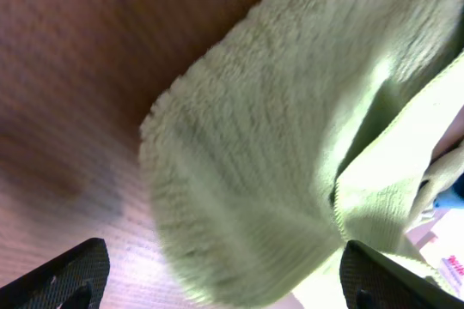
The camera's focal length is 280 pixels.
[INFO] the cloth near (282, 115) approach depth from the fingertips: 1.6 in
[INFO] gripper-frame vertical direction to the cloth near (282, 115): up
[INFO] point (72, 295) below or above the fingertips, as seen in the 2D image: below
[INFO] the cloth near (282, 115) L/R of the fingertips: right
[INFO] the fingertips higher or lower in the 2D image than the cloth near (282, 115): lower
